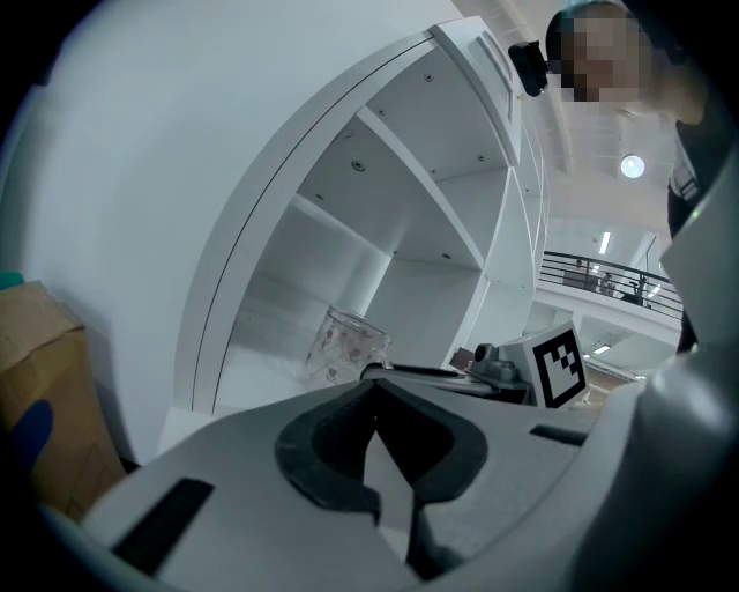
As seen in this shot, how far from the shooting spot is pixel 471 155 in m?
0.276

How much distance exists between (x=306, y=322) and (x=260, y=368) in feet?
0.618

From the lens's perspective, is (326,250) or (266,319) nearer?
(266,319)

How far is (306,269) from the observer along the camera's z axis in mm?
340

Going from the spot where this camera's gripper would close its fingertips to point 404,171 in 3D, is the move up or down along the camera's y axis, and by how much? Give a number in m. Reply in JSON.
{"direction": "up", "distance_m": 0.164}

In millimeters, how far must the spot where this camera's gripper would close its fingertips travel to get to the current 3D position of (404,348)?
203

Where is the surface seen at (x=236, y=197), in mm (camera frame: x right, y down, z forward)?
(-75, -55, 75)

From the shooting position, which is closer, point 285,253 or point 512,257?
point 285,253

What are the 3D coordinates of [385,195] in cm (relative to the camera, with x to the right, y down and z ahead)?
(1.6, -11.6, 18.6)

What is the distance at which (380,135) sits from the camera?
4.22 inches

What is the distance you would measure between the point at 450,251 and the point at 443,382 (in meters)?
0.193

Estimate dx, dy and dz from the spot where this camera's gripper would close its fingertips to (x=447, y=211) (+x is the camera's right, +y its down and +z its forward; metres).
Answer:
(0.074, -0.145, 0.059)

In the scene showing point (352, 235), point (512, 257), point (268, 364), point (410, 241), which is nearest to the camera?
point (268, 364)

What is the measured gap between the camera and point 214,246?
0.076m

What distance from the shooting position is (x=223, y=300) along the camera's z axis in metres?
0.086

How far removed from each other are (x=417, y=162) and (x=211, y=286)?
0.183 m

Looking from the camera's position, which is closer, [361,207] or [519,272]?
[361,207]

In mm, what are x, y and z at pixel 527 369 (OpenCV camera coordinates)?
(130, 61, 110)

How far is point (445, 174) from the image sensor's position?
1.189 ft

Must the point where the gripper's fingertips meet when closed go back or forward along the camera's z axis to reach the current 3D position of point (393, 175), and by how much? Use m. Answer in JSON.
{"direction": "forward", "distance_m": 0.036}

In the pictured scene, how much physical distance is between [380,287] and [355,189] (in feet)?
0.809

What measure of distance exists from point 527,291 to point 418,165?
36.62 inches

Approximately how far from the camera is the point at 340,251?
37.1 cm

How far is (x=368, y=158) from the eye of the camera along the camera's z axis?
13.6 cm

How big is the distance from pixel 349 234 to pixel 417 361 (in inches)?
11.57

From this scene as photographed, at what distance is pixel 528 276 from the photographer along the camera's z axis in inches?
23.60

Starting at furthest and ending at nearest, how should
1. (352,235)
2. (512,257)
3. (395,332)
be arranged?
(512,257) > (352,235) > (395,332)
